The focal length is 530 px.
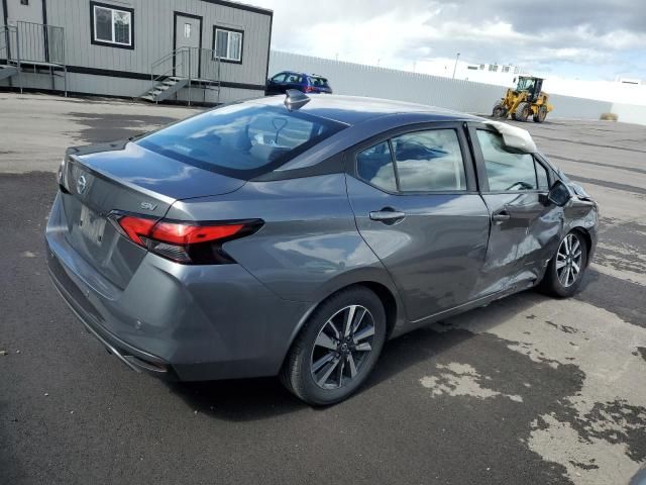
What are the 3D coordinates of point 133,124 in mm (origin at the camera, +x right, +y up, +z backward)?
(-4846, 3011, -13625)

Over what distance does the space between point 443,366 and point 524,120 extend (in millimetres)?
38173

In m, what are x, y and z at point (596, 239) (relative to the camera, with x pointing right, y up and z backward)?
(2.59, 0.02, -5.05)

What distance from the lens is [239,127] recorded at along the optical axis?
10.7ft

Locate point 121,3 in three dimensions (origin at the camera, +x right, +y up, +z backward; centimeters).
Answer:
(-745, 883, -1967)

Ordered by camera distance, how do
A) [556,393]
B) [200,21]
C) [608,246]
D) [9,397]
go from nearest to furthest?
[9,397], [556,393], [608,246], [200,21]

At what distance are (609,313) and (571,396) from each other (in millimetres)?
1737

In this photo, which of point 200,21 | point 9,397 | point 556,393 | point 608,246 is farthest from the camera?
point 200,21

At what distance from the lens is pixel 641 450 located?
2887mm

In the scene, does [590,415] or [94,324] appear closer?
[94,324]

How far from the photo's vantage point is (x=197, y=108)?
2164 centimetres

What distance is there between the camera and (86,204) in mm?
2707

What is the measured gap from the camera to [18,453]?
2.40 m

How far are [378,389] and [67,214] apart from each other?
2051 millimetres

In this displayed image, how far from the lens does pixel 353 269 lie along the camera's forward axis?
272 centimetres

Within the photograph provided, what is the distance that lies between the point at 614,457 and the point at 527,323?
159 centimetres

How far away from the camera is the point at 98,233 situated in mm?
2611

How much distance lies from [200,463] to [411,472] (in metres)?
1.00

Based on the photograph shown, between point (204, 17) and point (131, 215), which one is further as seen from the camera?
point (204, 17)

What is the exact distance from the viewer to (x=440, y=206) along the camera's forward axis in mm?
3219

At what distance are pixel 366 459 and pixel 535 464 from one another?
873 mm

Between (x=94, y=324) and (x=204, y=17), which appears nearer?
(x=94, y=324)

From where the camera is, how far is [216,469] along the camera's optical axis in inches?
95.9
